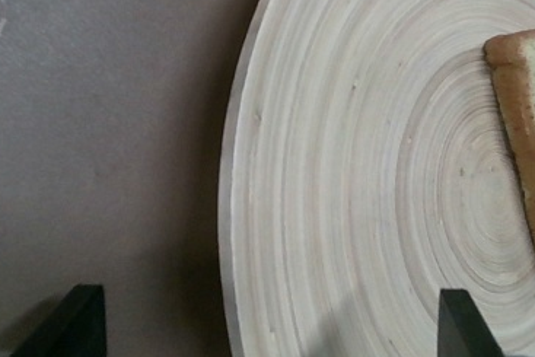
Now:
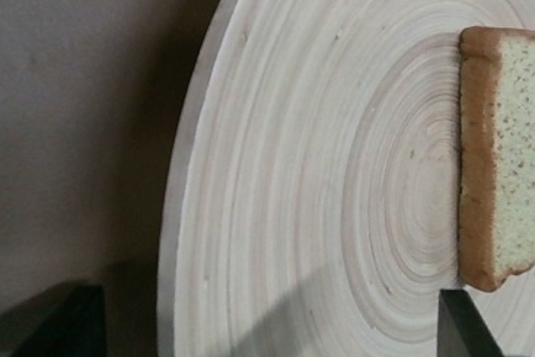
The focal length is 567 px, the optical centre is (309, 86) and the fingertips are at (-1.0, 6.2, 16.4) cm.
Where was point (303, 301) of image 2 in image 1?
[379, 333]
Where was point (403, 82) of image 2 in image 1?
[434, 107]
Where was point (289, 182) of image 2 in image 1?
[338, 228]
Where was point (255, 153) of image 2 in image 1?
[296, 211]
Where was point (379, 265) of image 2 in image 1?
[453, 284]
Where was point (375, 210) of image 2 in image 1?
[435, 233]
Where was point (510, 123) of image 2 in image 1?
out of view
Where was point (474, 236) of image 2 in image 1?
out of view
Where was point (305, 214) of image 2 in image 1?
[362, 253]
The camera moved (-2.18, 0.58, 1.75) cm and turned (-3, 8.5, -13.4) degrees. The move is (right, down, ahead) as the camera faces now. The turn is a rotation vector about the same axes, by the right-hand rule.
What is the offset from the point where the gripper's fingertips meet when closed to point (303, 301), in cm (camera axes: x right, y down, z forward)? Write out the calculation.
Same point in image 1: (379, 333)
Lens distortion: small
Without the rotation = (379, 333) rotated by (3, -8.5, 13.4) degrees = (240, 298)
Parallax in x = 240 - 303 = -63 px
Pixels from centre = 240 - 309 = -69 px
Depth = (focal length * move right - pixels from centre * move ahead) / parallax = (567 * (-2.18) - (-69) * 1.75) / (-63) = (-1236.06 - (-120.75)) / (-63) = -1115.31 / (-63) = 17.7 cm
Right of the camera = (x - centre x) * depth / focal length = (303 - 309) * 17.7 / 567 = -0.2 cm
Down from the camera = (y - centre y) * depth / focal length = (301 - 86) * 17.7 / 567 = 6.7 cm
From the fingertips = (right, down, depth) - fingertips = (-0.2, 6.7, 17.7) - (-1.0, 6.2, 16.4) = (0.8, 0.5, 1.3) cm
Between the fingers? maybe
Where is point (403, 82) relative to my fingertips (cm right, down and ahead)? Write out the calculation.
Same point in image 1: (434, 107)
Lens distortion: small
Without the rotation = (434, 107) rotated by (3, -8.5, 13.4) degrees = (344, 95)
Parallax in x = 344 - 403 = -59 px
Pixels from centre = 344 - 309 = 35 px
Depth = (focal length * move right - pixels from centre * move ahead) / parallax = (567 * (-2.18) - 35 * 1.75) / (-59) = (-1236.06 - 61.25) / (-59) = -1297.31 / (-59) = 22.0 cm
Right of the camera = (x - centre x) * depth / focal length = (403 - 309) * 22.0 / 567 = 3.6 cm
Down from the camera = (y - centre y) * depth / focal length = (82 - 86) * 22.0 / 567 = -0.2 cm
From the fingertips = (right, down, depth) - fingertips = (3.6, -0.2, 22.0) - (-1.0, 6.2, 16.4) = (4.6, -6.4, 5.6) cm
Between the fingers? no
